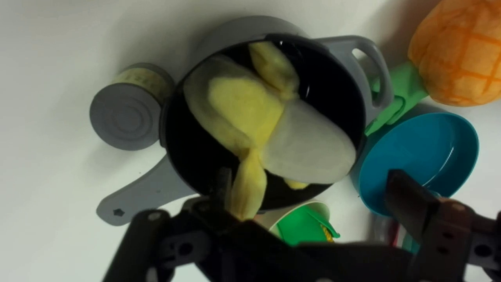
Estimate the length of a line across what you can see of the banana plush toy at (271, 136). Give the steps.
True size: about 8.7 cm
Edge pixels: (241, 66), (294, 188)
Size in pixels = sqrt((294 - 241)^2 + (188 - 66)^2) = 133 px
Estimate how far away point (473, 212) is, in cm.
11.4
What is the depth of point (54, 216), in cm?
26.7
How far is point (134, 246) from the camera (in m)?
0.093
